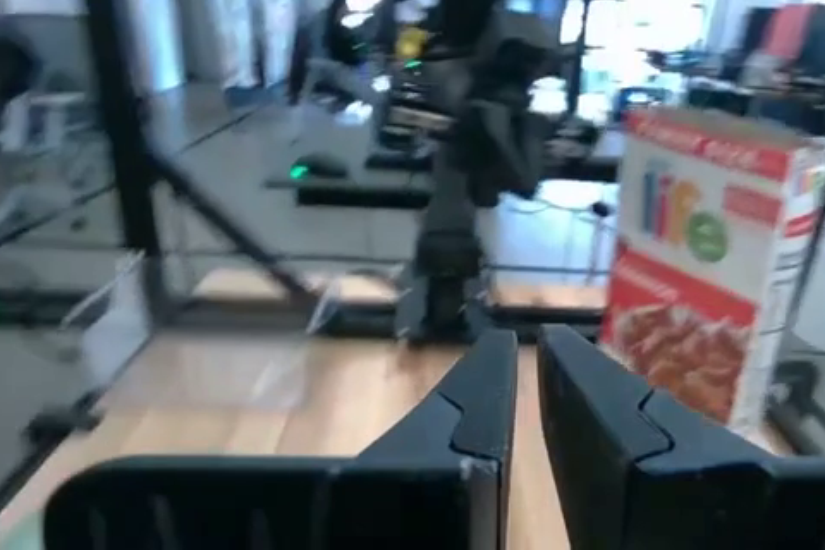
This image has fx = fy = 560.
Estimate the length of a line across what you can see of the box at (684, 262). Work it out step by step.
Physical size ~ 18.4 cm
Opposite edges: (616, 250), (795, 283)
Size in pixels = sqrt((795 - 616)**2 + (283 - 250)**2) = 182 px
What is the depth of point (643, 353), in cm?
62.5
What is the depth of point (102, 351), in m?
0.570
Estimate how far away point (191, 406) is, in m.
0.572
